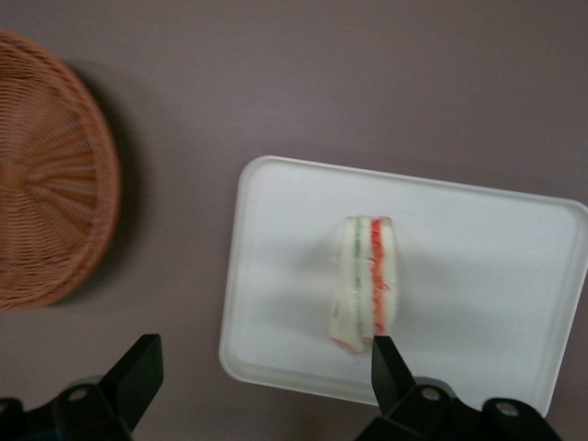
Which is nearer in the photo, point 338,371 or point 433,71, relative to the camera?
point 433,71

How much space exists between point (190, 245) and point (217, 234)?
0.035 m

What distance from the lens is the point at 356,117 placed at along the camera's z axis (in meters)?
0.381

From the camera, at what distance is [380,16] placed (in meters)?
0.365

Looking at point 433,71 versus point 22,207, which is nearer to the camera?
point 433,71

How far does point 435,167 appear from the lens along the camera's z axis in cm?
37.9

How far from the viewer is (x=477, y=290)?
1.284 ft

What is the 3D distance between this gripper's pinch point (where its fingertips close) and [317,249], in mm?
242

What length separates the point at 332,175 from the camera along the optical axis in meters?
0.388

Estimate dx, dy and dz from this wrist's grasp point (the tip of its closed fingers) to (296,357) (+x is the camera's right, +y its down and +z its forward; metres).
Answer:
(0.012, 0.104, 0.257)

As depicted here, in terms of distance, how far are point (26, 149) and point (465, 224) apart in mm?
497

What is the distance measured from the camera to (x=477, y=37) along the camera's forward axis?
359 millimetres

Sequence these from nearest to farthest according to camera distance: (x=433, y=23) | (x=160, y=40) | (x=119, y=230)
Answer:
(x=433, y=23) → (x=160, y=40) → (x=119, y=230)

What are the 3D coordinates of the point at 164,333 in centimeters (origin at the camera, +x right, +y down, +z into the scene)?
(-16.1, 13.3, 43.4)

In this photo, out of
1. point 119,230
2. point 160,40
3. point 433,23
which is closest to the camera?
point 433,23

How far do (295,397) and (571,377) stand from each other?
12.28 inches

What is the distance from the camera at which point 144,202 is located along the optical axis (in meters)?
0.412

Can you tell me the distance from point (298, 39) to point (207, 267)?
0.893 feet

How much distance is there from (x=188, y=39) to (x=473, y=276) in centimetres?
40.5

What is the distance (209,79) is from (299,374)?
35.3cm

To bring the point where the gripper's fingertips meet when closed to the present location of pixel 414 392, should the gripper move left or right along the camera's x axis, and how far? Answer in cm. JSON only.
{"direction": "right", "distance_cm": 4.7}

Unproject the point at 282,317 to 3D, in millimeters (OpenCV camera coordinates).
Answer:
(-16, 107, 415)

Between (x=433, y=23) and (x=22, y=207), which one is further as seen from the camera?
(x=22, y=207)

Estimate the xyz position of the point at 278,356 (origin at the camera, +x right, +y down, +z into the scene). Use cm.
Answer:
(-2.1, 15.6, 42.2)

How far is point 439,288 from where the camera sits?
1.295 feet

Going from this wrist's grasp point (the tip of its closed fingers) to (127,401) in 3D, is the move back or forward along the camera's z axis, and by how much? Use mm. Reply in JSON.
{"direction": "back", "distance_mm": 46}

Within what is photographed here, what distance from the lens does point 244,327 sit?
420 millimetres
